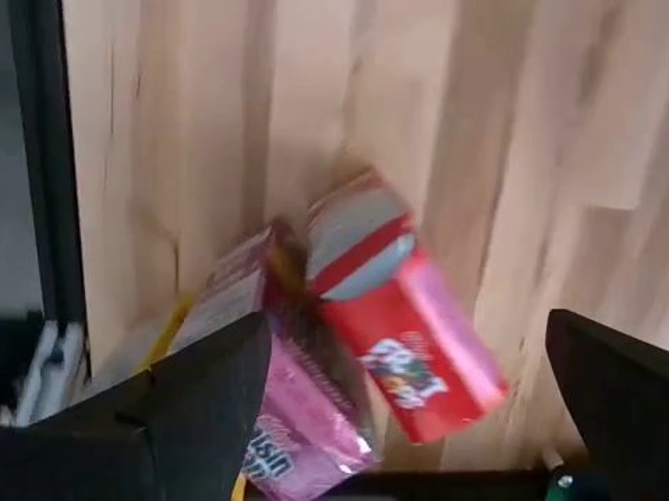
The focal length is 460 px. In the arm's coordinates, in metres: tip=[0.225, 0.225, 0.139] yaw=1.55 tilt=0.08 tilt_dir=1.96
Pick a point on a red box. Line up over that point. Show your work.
Red box: at (397, 327)
Spot straight below the gripper: (401, 284)
Offset right in the picture ≈ -0.001 m
Offset up in the picture ≈ -0.014 m
Picture right, in the arm's axes = (cos(yaw), sin(yaw)) = (cos(1.55), sin(1.55)) = (0.021, 1.000)
Picture up, in the arm's axes = (-sin(yaw), cos(yaw)) = (-1.000, 0.021)
Move = offset right × picture right + offset up × picture up = -0.001 × (0.021, 1.000) + (-0.014) × (-1.000, 0.021) = (0.014, -0.001) m
New position = tip + move = (0.225, 0.225) + (0.014, -0.001) = (0.239, 0.224) m
Distance to move = √(0.014² + (-0.001)²) = 0.014 m
Already lined up (within 0.02 m)? 0.014 < 0.02, so yes
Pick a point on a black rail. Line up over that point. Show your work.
Black rail: at (49, 181)
Spot straight below the gripper: (401, 284)
Offset right in the picture ≈ -0.166 m
Offset up in the picture ≈ 0.012 m
Picture right, in the arm's axes = (cos(yaw), sin(yaw)) = (cos(1.55), sin(1.55)) = (0.021, 1.000)
Picture up, in the arm's axes = (-sin(yaw), cos(yaw)) = (-1.000, 0.021)
Move = offset right × picture right + offset up × picture up = -0.166 × (0.021, 1.000) + 0.012 × (-1.000, 0.021) = (-0.015, -0.166) m
New position = tip + move = (0.225, 0.225) + (-0.015, -0.166) = (0.210, 0.059) m
Distance to move = √((-0.015)² + (-0.166)²) = 0.167 m
Already lined up (within 0.02 m)? 0.167 ≥ 0.02, so no
